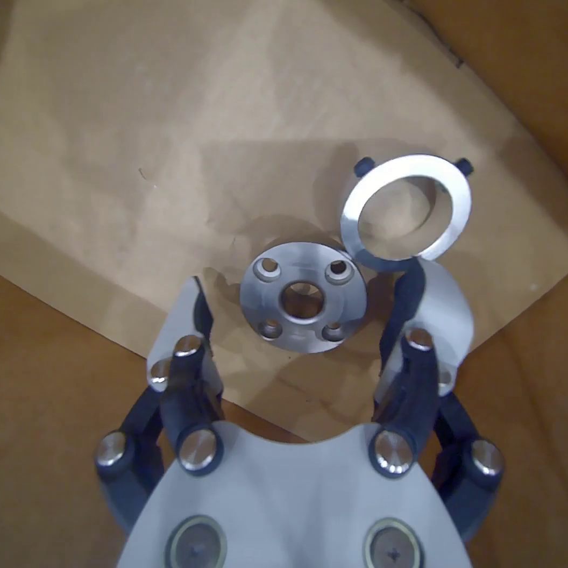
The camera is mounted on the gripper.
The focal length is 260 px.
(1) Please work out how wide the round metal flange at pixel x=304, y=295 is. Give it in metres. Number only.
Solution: 0.054
